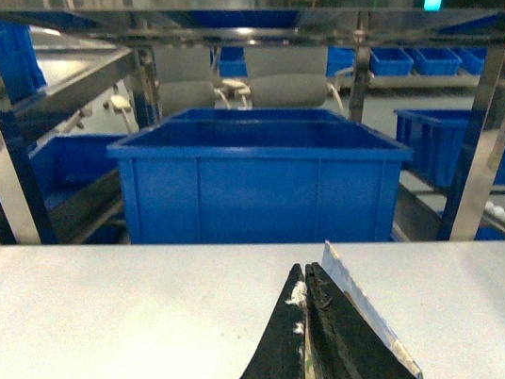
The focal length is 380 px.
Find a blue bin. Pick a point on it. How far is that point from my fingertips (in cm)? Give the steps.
Where the fingertips would meet: at (303, 278), depth: about 10.0 cm
Blue bin: at (208, 173), depth: about 58.8 cm
Forward = object depth - fingertip depth = 58.8 - 10.0 = 48.8 cm
Right of the fingertips: about -10.4 cm
Down from the fingertips: about -5.1 cm
Total distance = sqrt(forward^2 + right^2 + down^2) = sqrt(48.8^2 + (-10.4)^2 + (-5.1)^2) = 50.2 cm
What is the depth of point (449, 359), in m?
0.386
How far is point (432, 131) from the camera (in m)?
0.980
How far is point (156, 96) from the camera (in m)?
1.185
